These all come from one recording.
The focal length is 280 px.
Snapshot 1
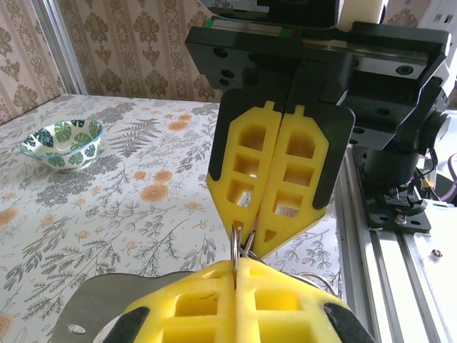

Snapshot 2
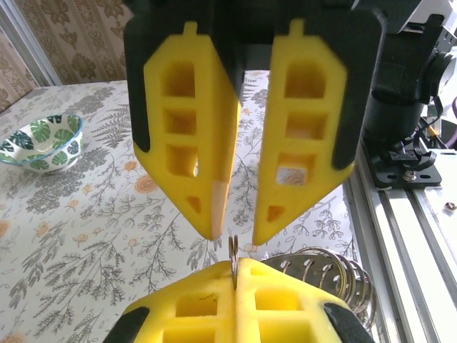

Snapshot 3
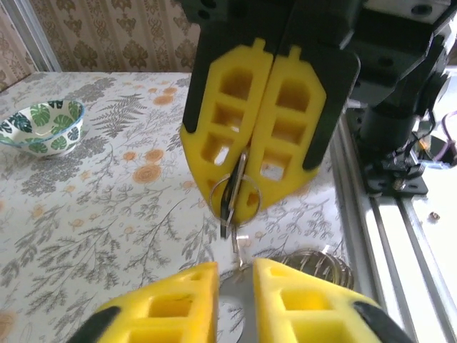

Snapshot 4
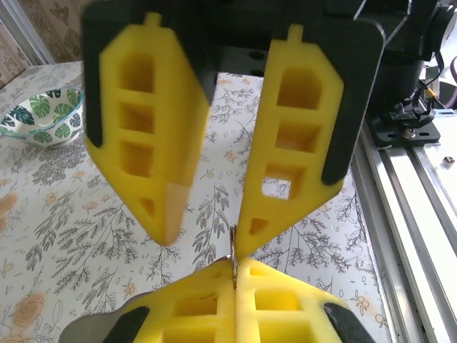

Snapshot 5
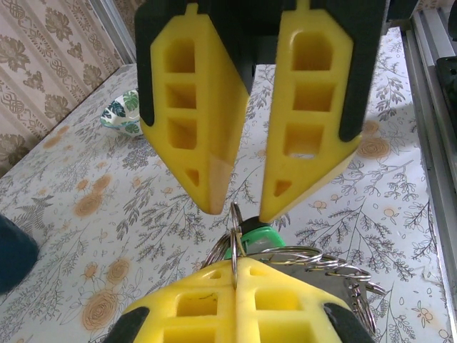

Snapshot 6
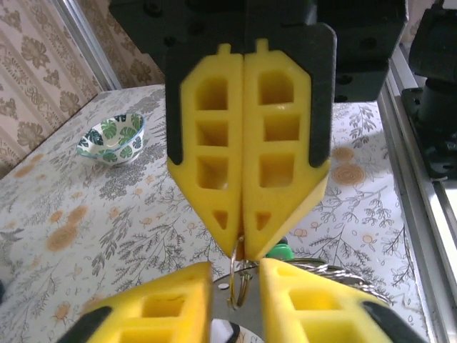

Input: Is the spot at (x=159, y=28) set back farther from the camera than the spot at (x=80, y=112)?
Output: no
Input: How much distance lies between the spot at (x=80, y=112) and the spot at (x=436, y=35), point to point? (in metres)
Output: Somewhere around 0.749 metres.
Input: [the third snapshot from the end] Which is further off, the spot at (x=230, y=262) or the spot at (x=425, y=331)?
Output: I'd go with the spot at (x=425, y=331).
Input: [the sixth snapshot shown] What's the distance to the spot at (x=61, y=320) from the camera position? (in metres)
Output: Maybe 0.295 metres.
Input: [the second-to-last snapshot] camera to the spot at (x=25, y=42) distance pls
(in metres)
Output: It's about 0.586 metres away.
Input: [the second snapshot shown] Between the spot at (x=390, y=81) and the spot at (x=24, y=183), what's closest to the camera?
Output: The spot at (x=390, y=81) is closer.
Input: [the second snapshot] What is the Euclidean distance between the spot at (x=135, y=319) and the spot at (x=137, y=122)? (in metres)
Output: About 0.053 metres.
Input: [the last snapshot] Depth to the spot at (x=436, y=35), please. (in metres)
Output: It's about 0.289 metres away.
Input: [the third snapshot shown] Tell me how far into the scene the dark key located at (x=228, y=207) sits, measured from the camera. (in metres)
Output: Roughly 0.102 metres.
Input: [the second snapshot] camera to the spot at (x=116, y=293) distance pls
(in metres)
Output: The depth is 0.273 metres.
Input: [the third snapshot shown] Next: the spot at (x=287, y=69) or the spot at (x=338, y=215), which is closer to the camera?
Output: The spot at (x=287, y=69) is the nearer one.
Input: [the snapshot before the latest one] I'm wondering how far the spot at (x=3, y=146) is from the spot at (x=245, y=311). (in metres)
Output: Around 0.681 metres, point to point.
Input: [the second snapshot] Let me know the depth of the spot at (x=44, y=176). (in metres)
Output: The spot at (x=44, y=176) sits about 0.430 metres away.
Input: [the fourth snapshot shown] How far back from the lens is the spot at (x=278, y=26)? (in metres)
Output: The depth is 0.066 metres.
